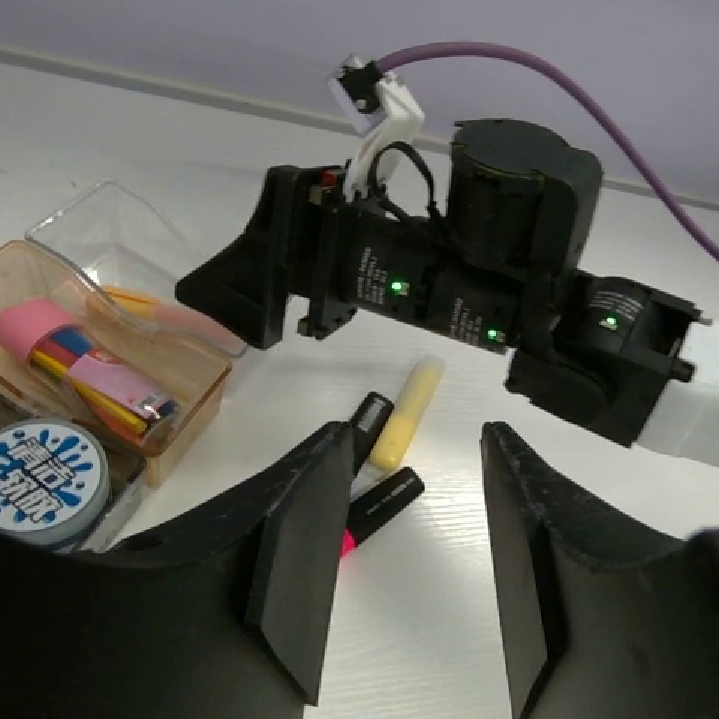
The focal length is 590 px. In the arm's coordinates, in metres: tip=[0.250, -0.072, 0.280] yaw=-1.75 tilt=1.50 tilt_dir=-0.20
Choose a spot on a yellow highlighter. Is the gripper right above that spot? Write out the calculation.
Yellow highlighter: at (406, 415)
Going straight down, the gripper lands at: (274, 632)
Error right in the image ≈ 0.076 m
Error up in the image ≈ 0.160 m
Image right, in the arm's axes = (cos(yaw), sin(yaw)) = (cos(-1.75), sin(-1.75)) = (-0.178, -0.984)
Image up, in the arm's axes = (-sin(yaw), cos(yaw)) = (0.984, -0.178)
Move = error right · image right + error up · image up = 0.076 · (-0.178, -0.984) + 0.160 · (0.984, -0.178) = (0.144, -0.103) m
Target = tip + move = (0.250, -0.072) + (0.144, -0.103) = (0.394, -0.175) m
Length of the move = √(0.144² + (-0.103)²) = 0.177 m
Lined up (within 0.02 m)? 0.177 ≥ 0.02, so no
